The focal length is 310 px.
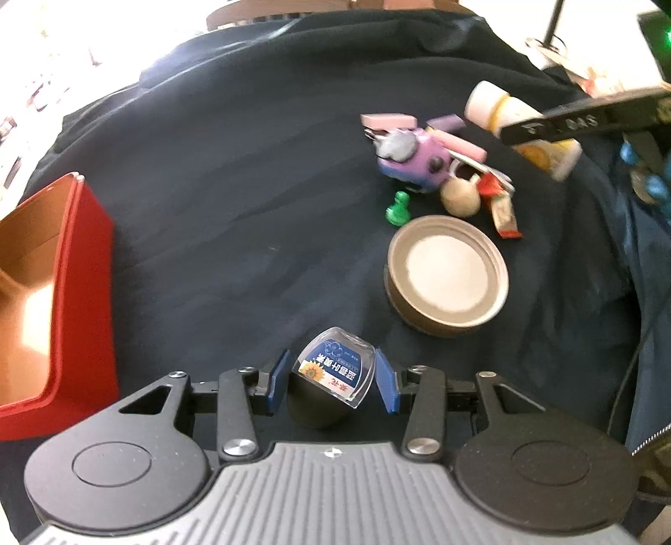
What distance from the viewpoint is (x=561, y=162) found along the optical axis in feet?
0.607

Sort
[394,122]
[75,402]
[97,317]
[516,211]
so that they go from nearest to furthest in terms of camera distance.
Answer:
[75,402]
[97,317]
[516,211]
[394,122]

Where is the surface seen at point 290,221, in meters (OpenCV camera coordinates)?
(-0.029, -0.042, 0.223)

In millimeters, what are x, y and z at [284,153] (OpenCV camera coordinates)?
(-42, -112, 260)

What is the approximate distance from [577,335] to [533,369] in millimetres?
53

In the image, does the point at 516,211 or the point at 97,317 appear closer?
the point at 97,317

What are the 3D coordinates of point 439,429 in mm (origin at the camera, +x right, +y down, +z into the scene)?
(25, 35, 65)

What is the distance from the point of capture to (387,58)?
341mm

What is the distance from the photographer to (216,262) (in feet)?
0.679

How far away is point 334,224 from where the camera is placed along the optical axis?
8.73 inches

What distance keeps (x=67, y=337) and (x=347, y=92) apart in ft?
1.136

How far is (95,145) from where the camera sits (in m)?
0.251

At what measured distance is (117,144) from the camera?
0.263 metres

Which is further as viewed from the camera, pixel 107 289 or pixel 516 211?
pixel 516 211

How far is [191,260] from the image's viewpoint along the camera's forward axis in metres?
0.208

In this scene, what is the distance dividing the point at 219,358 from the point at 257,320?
1.30 inches

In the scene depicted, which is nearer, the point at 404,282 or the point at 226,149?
the point at 404,282

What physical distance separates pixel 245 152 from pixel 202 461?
26.4 cm

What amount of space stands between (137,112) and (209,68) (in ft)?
0.311

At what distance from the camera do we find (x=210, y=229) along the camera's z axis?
220 mm

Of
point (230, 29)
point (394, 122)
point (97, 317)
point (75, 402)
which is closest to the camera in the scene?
point (75, 402)

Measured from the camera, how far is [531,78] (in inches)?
11.29

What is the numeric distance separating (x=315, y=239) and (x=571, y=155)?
8.34 inches
